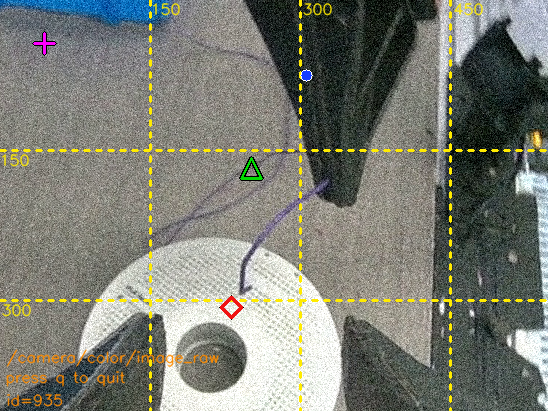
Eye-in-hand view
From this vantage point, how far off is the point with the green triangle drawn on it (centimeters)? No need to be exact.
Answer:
59 cm
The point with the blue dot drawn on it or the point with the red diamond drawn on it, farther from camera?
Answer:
the point with the red diamond drawn on it
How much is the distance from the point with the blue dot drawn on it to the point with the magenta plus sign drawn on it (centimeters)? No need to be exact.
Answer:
52 cm
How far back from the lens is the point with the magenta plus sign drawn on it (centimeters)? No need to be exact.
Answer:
65 cm
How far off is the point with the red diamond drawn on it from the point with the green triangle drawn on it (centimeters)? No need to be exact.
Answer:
18 cm
